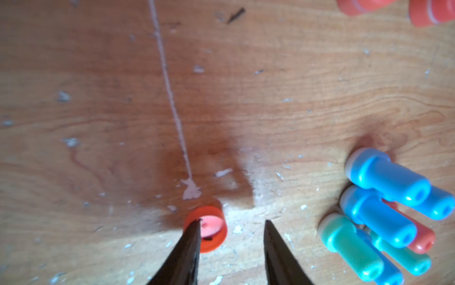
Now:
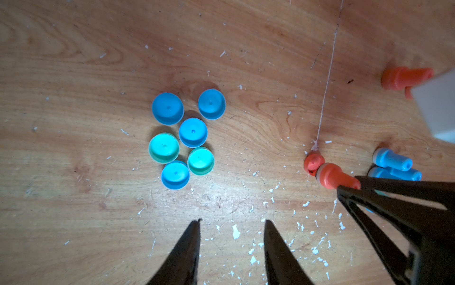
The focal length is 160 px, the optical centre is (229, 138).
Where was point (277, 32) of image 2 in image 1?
out of view
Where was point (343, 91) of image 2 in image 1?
[221, 47]
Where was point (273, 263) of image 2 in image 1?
on the gripper
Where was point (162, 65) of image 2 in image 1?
out of view
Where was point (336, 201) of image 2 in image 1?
hidden
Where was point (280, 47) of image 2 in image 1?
out of view
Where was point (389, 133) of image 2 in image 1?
[378, 115]
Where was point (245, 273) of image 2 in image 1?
out of view
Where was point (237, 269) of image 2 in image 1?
out of view
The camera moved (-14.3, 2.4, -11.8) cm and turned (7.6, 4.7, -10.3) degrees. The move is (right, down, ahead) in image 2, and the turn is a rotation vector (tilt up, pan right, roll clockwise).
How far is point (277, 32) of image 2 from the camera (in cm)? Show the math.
Match in image 1: out of view, so can't triangulate
Depth ≈ 15.8 cm
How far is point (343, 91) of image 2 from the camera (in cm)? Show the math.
Match in image 1: (221, 47)
Lens distortion: small, but non-square pixels can throw off triangulation
Depth ≈ 19.6 cm
